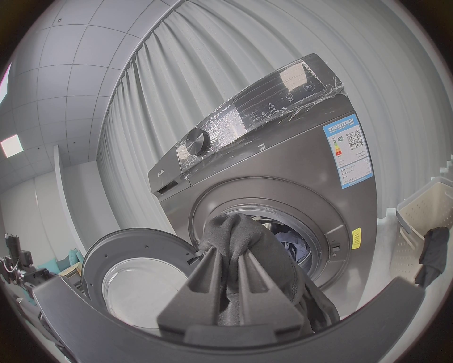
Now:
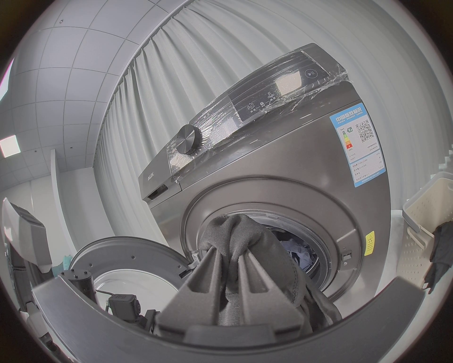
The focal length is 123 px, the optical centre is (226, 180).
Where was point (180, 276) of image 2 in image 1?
[188, 262]
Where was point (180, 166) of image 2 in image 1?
[190, 165]
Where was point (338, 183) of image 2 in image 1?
[327, 184]
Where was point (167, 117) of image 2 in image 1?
[171, 112]
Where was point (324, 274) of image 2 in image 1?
[315, 263]
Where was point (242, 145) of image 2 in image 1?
[245, 149]
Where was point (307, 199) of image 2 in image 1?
[300, 197]
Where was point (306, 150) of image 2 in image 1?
[300, 155]
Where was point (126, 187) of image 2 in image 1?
[131, 180]
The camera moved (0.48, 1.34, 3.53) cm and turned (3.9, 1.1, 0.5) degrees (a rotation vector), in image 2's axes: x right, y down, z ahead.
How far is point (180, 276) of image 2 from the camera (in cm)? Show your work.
In image 1: (188, 262)
Lens distortion: too large to triangulate
Depth by eye: about 28.3 cm
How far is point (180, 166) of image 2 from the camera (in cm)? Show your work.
In image 1: (190, 165)
Lens distortion: small
With the camera's turn undone = (190, 165) rotated by (-3.9, -1.1, -0.5) degrees = (188, 174)
Parallax in x = 188 - 180 = 8 px, too small to triangulate
Depth by eye: about 25.0 cm
